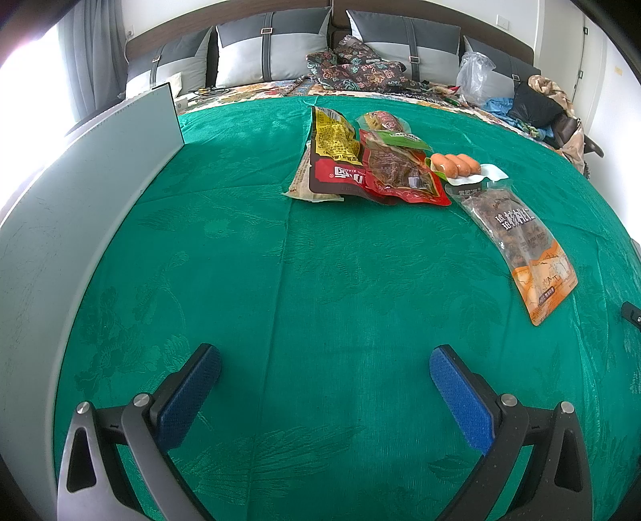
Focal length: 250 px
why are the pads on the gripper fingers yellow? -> they're not yellow, the pads on the gripper fingers are blue.
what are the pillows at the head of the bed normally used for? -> resting your head on
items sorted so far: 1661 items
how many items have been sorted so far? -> 1661 items
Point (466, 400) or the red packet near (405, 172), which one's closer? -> point (466, 400)
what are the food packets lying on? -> a green cloth
